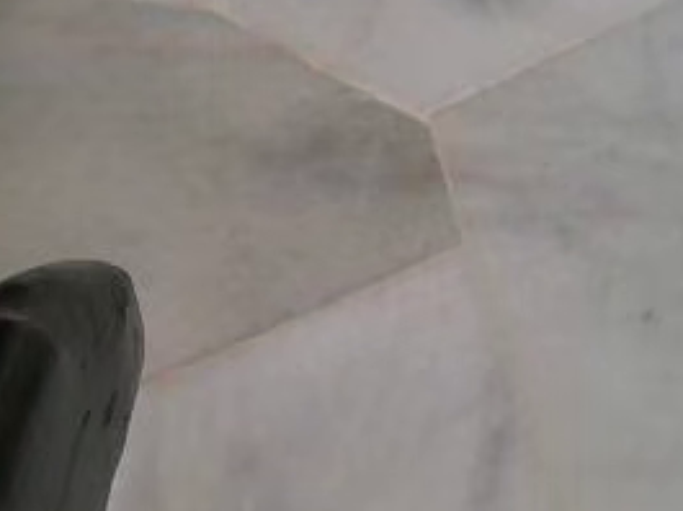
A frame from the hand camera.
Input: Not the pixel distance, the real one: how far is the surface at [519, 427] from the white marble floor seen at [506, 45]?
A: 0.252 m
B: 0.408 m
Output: A
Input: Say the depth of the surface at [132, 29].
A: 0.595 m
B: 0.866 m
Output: A
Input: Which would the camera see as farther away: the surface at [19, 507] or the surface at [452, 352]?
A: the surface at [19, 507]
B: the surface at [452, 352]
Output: B
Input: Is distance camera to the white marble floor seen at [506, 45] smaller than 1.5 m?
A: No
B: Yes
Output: B
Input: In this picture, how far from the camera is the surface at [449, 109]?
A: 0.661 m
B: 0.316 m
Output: A
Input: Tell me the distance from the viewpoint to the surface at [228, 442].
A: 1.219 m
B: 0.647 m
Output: B
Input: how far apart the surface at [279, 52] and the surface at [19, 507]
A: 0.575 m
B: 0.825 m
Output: A
